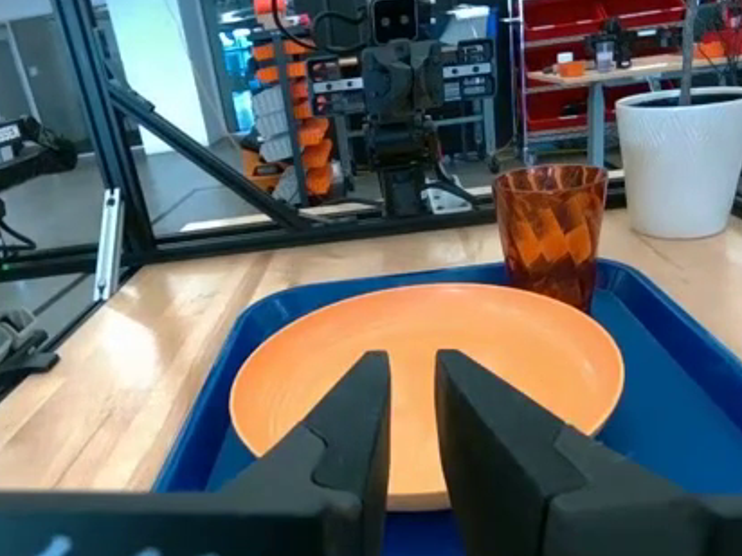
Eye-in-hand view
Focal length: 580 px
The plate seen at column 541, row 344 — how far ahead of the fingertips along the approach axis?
0.270 m along the approach axis.

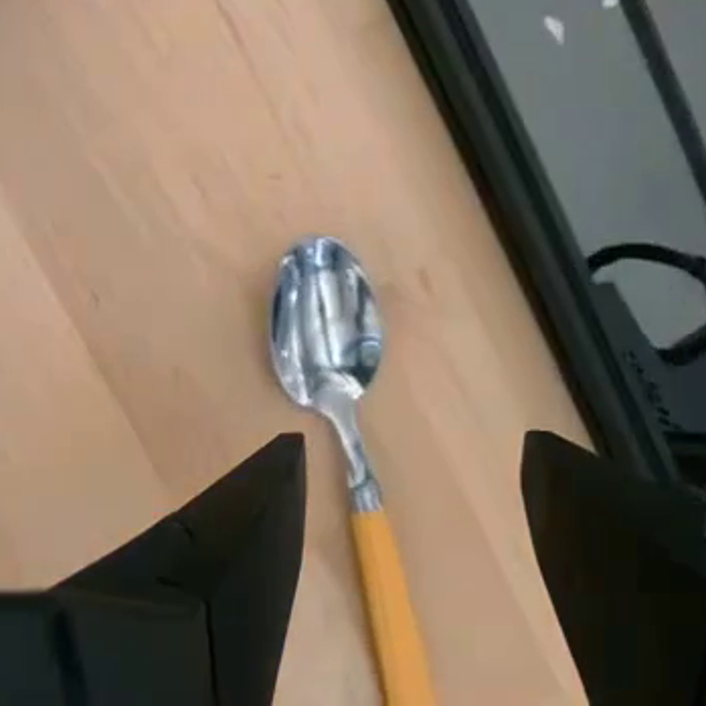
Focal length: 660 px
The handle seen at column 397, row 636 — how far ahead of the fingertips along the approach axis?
0.084 m along the approach axis.

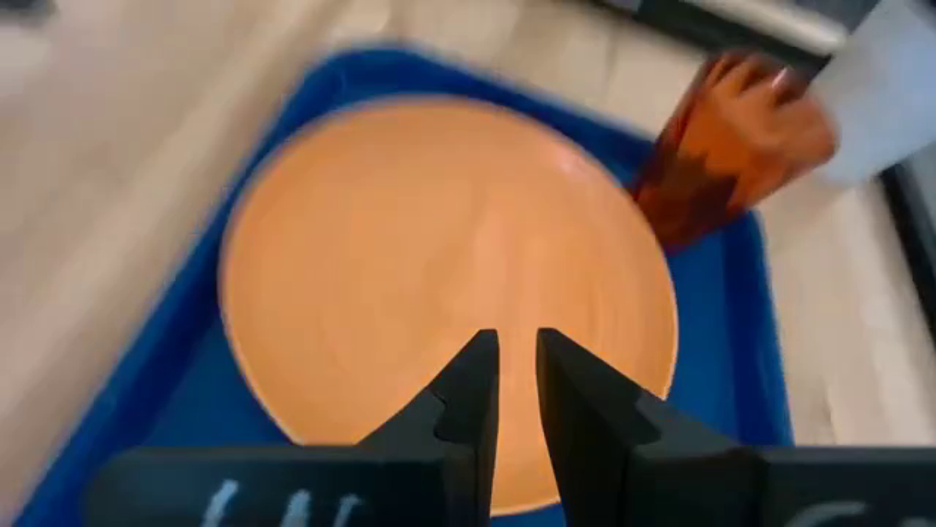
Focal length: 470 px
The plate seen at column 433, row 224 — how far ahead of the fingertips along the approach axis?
0.188 m along the approach axis.

